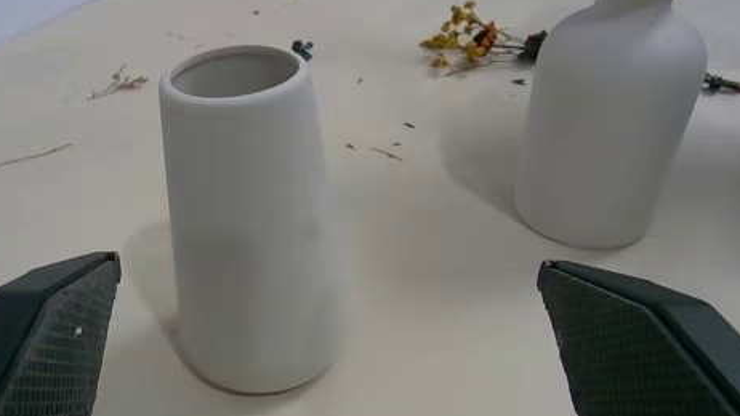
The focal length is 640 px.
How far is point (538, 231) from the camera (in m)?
0.33
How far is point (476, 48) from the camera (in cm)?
50.4
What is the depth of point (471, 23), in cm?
53.1
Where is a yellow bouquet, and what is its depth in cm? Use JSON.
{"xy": [474, 45], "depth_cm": 50.3}
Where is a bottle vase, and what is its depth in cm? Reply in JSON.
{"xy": [607, 98], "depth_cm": 27.7}
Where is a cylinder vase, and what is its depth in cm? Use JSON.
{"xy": [249, 215], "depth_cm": 21.8}
